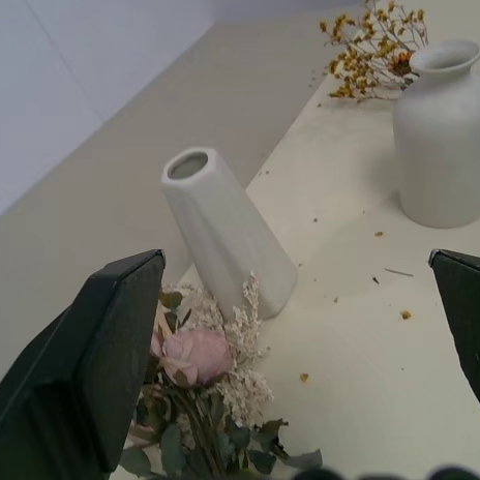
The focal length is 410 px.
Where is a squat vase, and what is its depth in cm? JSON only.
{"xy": [447, 139], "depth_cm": 29.1}
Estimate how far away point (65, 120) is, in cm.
68.7
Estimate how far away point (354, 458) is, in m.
0.25
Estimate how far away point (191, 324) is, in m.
0.35
